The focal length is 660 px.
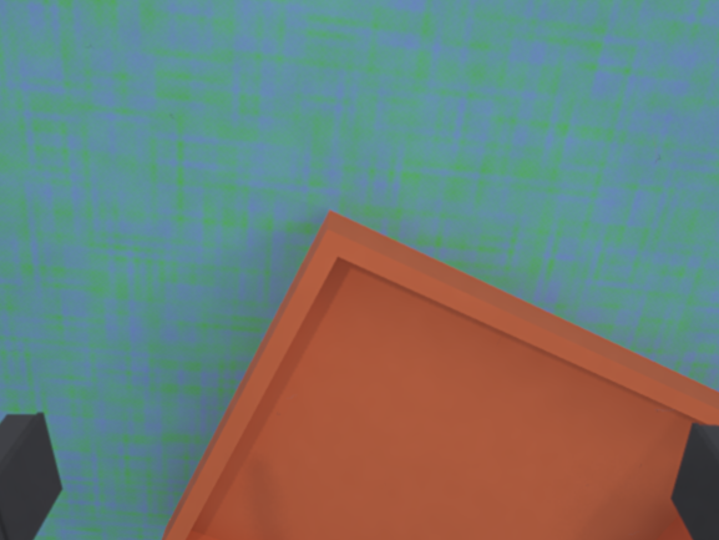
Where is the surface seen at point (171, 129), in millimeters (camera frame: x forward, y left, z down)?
(195, 56, -42)

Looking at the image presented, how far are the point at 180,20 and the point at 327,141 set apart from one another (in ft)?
0.172

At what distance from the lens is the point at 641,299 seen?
0.220m

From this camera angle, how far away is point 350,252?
0.195 metres

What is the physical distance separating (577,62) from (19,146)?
16.6 centimetres

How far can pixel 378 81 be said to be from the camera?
18.9 centimetres

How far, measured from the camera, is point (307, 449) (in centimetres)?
24.3

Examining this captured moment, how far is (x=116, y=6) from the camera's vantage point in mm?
180

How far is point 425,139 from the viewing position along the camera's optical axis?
19.6cm

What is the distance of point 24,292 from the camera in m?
0.219

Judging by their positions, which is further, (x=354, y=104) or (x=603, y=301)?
(x=603, y=301)

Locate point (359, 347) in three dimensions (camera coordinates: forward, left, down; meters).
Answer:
(0.224, 0.000, 0.026)

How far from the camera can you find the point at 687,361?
0.758 ft

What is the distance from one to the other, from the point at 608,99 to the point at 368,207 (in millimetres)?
78

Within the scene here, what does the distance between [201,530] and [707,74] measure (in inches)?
9.38

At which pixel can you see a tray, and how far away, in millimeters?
(444, 443), 242 millimeters
